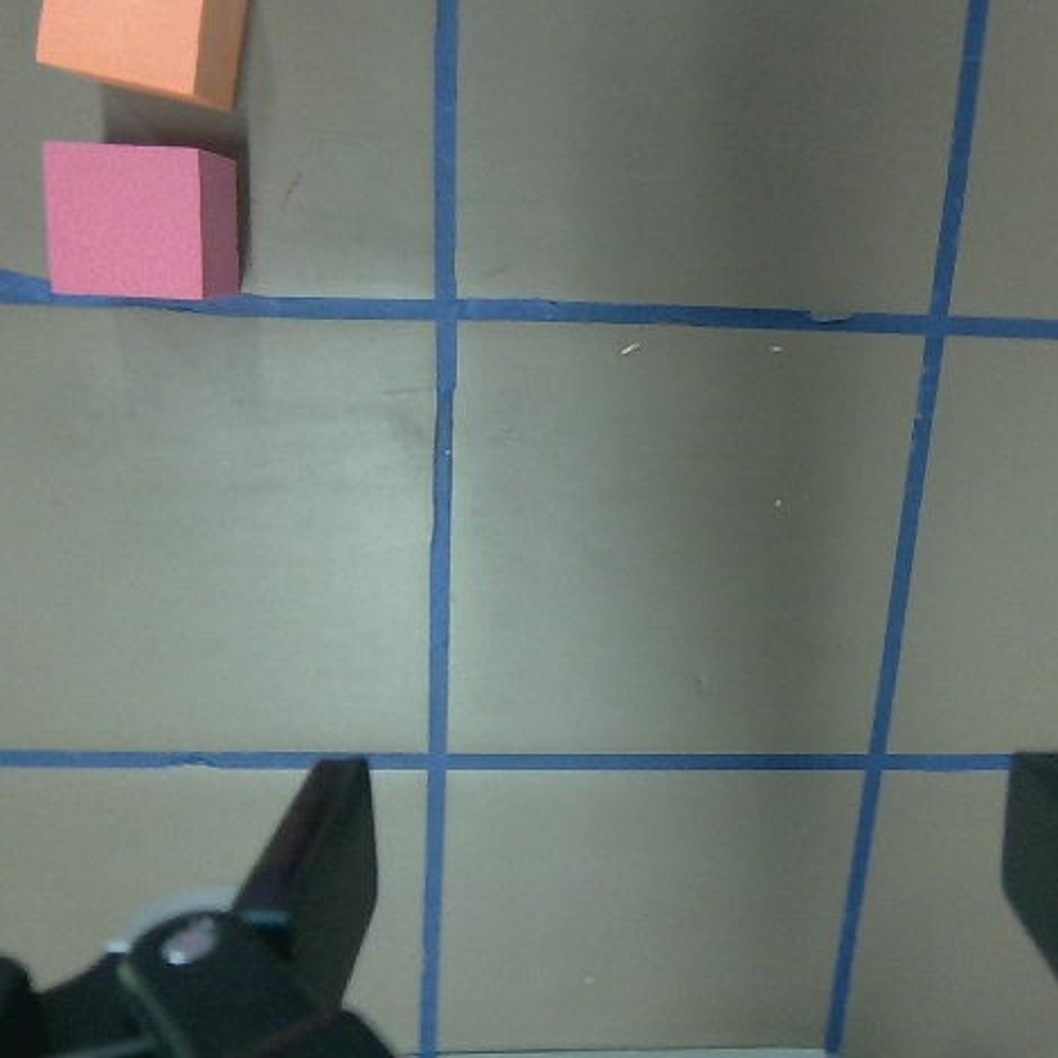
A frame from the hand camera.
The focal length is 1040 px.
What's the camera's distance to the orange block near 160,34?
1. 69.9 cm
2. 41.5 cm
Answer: 2
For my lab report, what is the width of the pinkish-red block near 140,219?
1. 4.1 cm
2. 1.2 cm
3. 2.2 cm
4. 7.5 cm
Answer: 4
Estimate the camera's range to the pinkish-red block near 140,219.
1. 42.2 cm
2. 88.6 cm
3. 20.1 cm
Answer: 1
